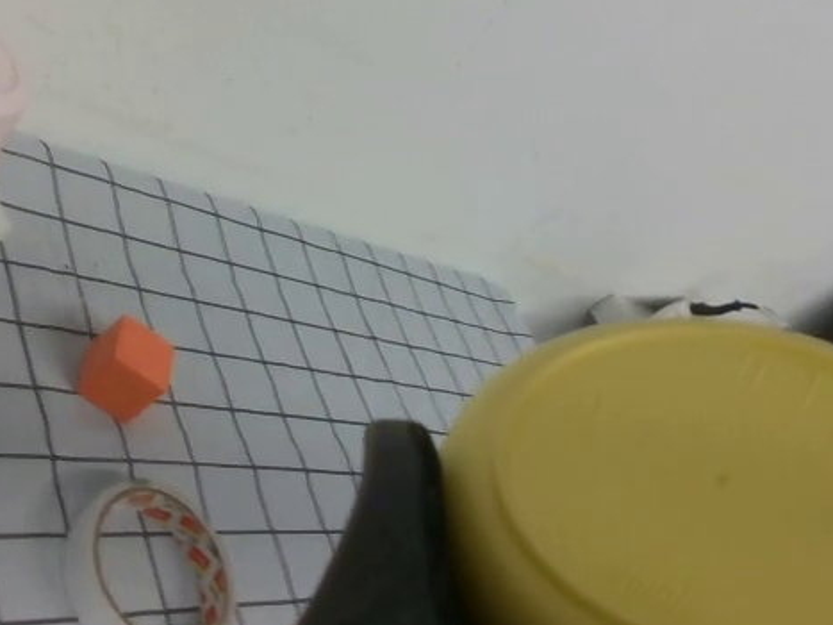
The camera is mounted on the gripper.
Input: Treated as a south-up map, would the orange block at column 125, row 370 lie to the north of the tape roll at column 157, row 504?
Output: no
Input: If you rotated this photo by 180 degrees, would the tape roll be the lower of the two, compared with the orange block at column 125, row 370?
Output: no
